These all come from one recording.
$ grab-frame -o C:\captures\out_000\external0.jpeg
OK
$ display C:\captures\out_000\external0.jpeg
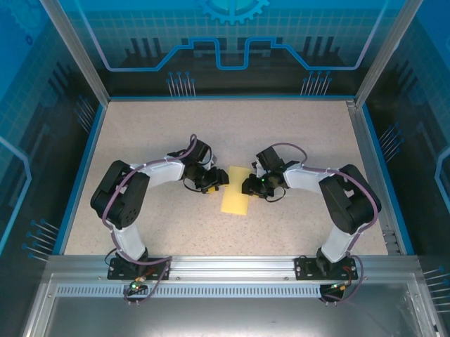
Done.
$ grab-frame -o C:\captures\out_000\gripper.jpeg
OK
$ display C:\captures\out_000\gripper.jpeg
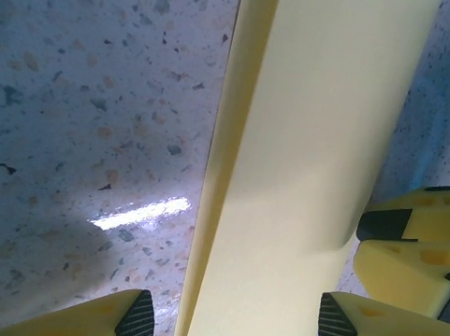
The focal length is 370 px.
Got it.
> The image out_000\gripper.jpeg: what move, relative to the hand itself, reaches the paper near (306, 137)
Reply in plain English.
Should be 24 millimeters to the right, 27 millimeters up and 51 millimeters forward.
